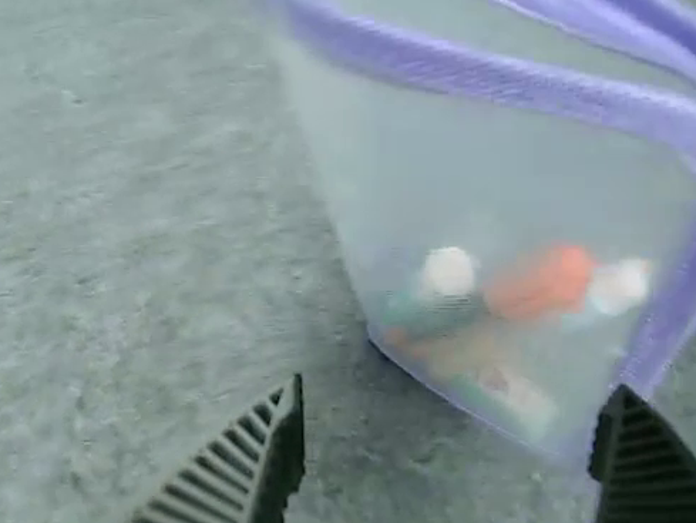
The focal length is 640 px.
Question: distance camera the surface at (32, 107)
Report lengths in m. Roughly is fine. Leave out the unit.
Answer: 0.38

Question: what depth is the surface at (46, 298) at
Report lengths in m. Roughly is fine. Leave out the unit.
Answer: 0.33

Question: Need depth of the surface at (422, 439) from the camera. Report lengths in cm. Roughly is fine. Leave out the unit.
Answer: 30

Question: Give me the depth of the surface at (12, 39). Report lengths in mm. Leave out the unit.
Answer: 405

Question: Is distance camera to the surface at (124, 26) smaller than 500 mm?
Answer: Yes.

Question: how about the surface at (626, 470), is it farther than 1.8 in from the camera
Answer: Yes.

